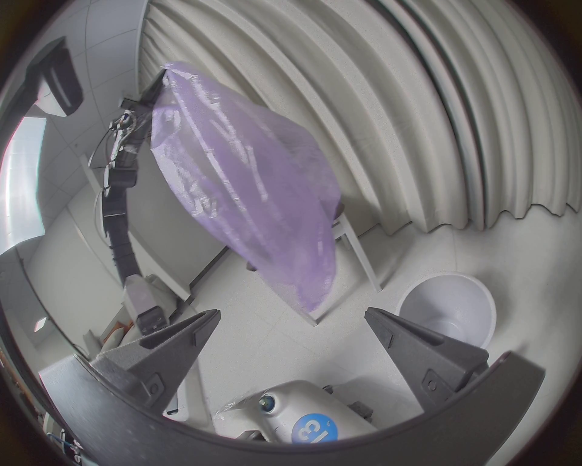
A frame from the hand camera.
From where the picture was taken, the point at (182, 274) is about 247.2 centimetres away.
By my estimate, the point at (371, 292) is 62.5 centimetres from the camera.
The point at (362, 270) appears at a camera distance of 75.7 centimetres.
Taking depth into account, the point at (319, 122) and the point at (371, 292) are 84.8 centimetres apart.
The segment joining the point at (362, 270) and the point at (182, 274) has a length of 296.6 centimetres.
By my estimate, the point at (163, 267) is 204.5 centimetres from the camera.
The extra depth of the point at (319, 122) over the point at (338, 102) is 16.5 centimetres.
